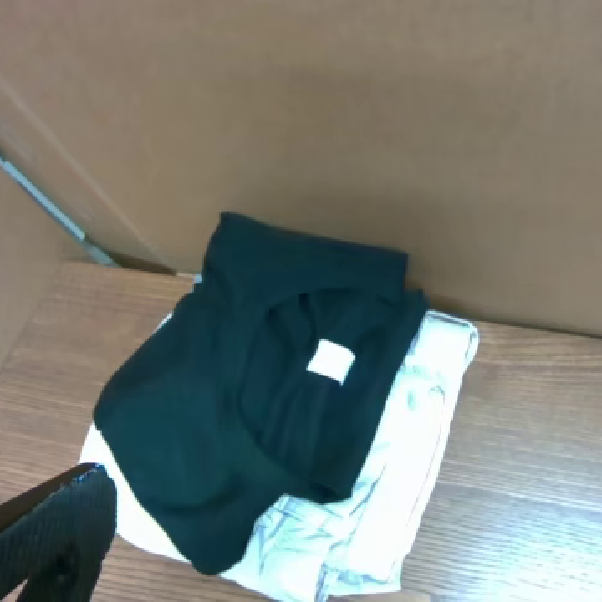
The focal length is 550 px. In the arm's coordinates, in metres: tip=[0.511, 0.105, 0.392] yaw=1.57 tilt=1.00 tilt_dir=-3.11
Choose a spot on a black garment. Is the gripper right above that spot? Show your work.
Black garment: pixel (233, 428)
Where the gripper would land: (397, 601)
Offset right in the image ≈ -0.111 m
Offset up in the image ≈ 0.098 m
Image right, in the arm's axes = (cos(yaw), sin(yaw)) = (cos(1.57), sin(1.57)) = (0.001, 1.000)
Image up, in the arm's axes = (-sin(yaw), cos(yaw)) = (-1.000, 0.001)
Move = offset right * image right + offset up * image up = -0.111 * (0.001, 1.000) + 0.098 * (-1.000, 0.001) = (-0.098, -0.111) m
Target = tip + move = (0.511, 0.105) + (-0.098, -0.111) = (0.413, -0.006) m
Length of the move = sqrt((-0.098)^2 + (-0.111)^2) = 0.148 m
Lined up (within 0.02 m)? 0.148 >= 0.02, so no
